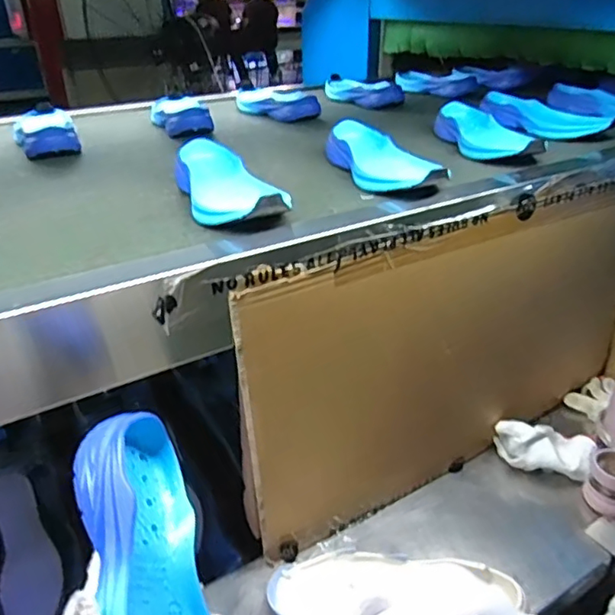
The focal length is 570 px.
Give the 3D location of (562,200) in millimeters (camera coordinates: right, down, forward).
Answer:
(330, -139, 733)

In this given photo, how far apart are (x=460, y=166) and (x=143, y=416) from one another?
59.1 centimetres

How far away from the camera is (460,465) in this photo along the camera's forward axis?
865mm

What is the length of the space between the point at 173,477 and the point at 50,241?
0.278 m

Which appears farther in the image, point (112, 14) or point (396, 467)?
point (112, 14)

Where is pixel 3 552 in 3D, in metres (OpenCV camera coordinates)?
(-0.399, 0.321, 0.743)

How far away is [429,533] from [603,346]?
0.494 meters

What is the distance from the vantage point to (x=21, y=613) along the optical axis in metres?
0.715

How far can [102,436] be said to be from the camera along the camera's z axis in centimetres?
38.1

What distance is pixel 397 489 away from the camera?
0.808 metres

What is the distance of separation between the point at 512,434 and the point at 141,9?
172.6 centimetres

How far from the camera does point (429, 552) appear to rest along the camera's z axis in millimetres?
724

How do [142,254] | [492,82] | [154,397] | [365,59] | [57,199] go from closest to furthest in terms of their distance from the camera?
[142,254], [57,199], [154,397], [492,82], [365,59]

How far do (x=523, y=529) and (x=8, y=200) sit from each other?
0.794 meters

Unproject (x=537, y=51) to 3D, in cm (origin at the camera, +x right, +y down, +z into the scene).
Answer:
(45.3, -50.4, 111.5)

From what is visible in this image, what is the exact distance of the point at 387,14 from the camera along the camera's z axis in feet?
4.587

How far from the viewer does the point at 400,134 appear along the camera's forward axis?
96.7cm

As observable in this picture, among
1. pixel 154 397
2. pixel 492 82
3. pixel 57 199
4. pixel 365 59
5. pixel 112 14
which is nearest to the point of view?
pixel 57 199

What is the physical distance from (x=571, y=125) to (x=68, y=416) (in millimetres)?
978

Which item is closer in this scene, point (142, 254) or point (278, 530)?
point (142, 254)

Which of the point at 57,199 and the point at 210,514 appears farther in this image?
the point at 210,514

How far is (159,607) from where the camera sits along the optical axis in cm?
34.7

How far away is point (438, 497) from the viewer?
815mm
